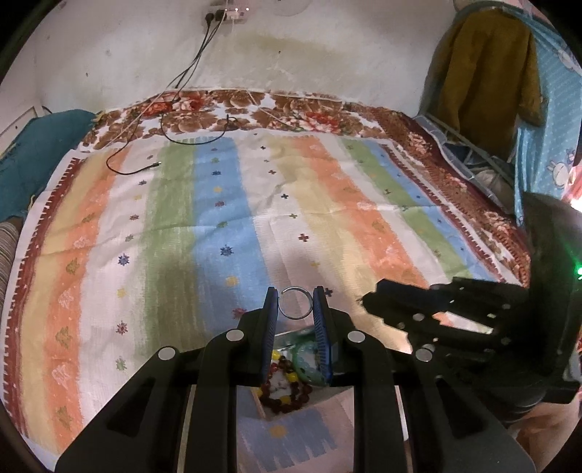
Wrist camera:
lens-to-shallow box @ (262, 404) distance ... 220 mm
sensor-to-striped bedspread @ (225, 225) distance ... 402 mm
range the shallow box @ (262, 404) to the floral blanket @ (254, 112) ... 880 mm
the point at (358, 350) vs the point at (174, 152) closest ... the point at (358, 350)
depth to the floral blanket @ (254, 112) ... 752 mm
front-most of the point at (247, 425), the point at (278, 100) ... the point at (247, 425)
